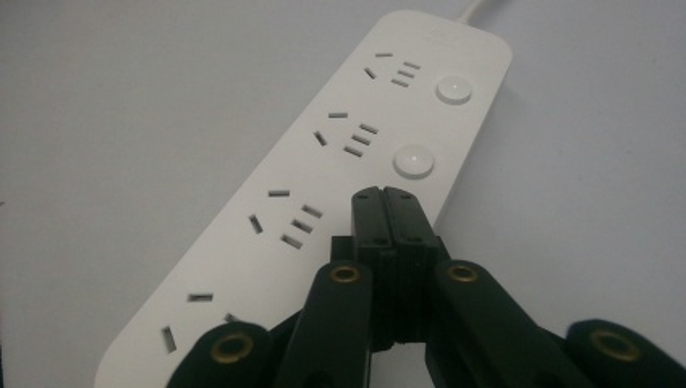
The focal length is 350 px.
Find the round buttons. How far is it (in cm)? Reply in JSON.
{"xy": [413, 160], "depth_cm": 13.1}
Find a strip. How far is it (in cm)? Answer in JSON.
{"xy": [324, 152], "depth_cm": 13.6}
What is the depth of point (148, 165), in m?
0.171
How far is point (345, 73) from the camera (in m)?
0.158
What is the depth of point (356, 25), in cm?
22.4
